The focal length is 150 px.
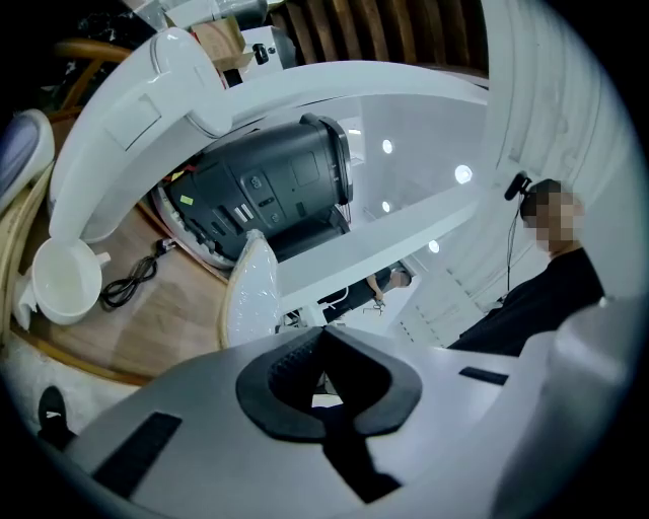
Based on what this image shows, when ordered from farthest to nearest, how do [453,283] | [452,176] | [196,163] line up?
[453,283], [452,176], [196,163]

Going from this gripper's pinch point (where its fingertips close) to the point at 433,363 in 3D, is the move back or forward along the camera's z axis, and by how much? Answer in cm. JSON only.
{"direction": "back", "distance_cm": 5.6}

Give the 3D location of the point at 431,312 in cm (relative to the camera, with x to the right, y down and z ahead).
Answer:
(244.2, 129.4, 293.0)

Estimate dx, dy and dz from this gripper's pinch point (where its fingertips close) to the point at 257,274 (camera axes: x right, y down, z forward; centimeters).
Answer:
(-12.1, -2.2, 13.5)

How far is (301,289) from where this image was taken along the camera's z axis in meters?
0.81

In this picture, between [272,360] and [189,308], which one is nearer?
[272,360]

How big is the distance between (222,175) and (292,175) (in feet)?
1.09

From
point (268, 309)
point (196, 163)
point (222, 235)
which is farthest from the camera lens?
point (222, 235)

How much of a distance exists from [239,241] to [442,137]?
3061 mm

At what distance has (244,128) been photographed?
1.25 meters

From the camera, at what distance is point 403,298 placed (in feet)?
12.38

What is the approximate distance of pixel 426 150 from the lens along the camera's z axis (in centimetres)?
200.6

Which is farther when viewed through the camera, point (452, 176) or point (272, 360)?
point (452, 176)

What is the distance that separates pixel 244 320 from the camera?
6.84 inches

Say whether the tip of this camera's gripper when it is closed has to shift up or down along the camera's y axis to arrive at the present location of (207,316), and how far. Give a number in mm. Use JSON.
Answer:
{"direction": "down", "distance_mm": 90}

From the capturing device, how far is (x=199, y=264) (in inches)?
13.09

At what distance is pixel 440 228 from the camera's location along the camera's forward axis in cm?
93.0

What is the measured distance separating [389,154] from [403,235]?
2.81m

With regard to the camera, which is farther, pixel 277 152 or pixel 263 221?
pixel 263 221

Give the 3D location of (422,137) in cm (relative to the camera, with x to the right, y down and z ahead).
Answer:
(167.6, -202.0, 193.8)

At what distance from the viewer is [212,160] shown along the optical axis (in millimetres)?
546

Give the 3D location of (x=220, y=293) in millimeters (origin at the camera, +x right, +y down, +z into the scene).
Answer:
(-290, 106, 376)

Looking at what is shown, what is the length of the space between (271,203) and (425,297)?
11.923 ft

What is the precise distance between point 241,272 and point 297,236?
1.01m

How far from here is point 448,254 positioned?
2.15 m

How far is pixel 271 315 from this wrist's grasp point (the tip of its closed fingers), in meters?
0.15

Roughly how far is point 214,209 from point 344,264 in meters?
0.74
